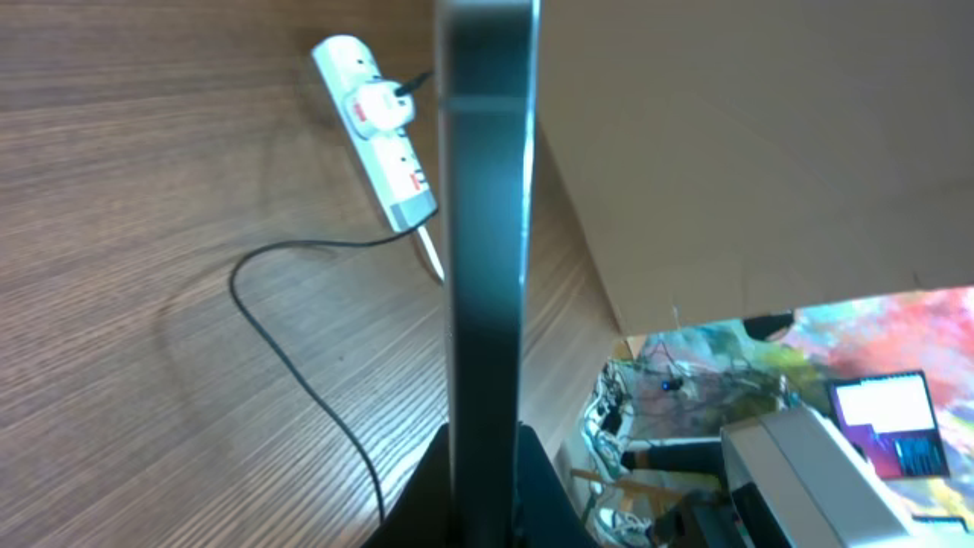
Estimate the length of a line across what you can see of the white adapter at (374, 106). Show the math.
Real span ≈ 19.9 cm
Opposite edges: (342, 35), (425, 216)
Apparent span = √((425 − 342)² + (216 − 35)²) = 199 px
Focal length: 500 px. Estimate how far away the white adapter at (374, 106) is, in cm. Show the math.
Depth = focal length × real span ÷ apparent span = 500 × 19.9 ÷ 199 = 50.0 cm
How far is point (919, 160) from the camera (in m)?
0.61
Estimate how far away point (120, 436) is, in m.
0.31
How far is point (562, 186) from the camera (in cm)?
86.5
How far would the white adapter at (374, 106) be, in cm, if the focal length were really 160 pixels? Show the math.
Depth = focal length × real span ÷ apparent span = 160 × 19.9 ÷ 199 = 16.0 cm
